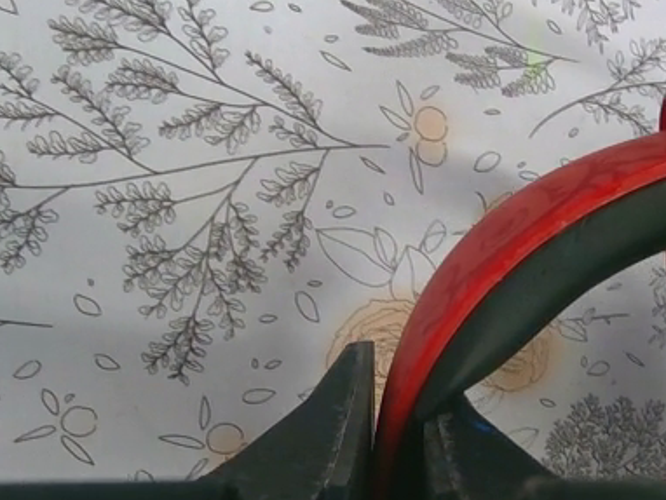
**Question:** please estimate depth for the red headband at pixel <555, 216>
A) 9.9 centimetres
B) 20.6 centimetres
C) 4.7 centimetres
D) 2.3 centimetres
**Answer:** A

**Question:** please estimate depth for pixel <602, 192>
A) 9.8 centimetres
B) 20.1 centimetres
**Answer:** A

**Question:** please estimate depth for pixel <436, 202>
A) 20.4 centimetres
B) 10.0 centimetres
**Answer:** A

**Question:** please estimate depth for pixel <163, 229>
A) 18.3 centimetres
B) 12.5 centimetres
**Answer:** A

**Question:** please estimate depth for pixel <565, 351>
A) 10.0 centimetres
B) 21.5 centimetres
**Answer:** B

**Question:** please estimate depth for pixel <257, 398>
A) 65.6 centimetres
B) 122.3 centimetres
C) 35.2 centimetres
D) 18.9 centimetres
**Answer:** D

